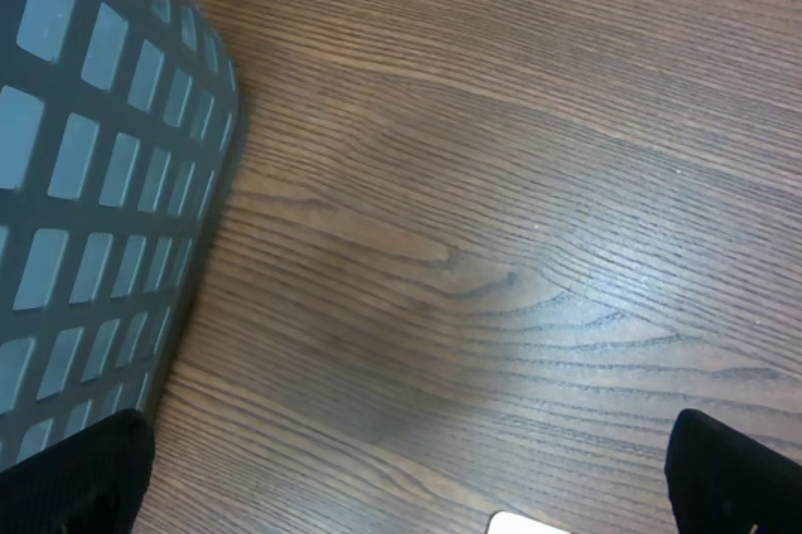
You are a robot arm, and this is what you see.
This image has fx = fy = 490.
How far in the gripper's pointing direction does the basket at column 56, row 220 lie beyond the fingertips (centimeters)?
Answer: 7.0 centimeters
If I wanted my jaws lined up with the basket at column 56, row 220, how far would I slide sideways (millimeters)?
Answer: left: 107 millimeters
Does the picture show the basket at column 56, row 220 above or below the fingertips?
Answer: above
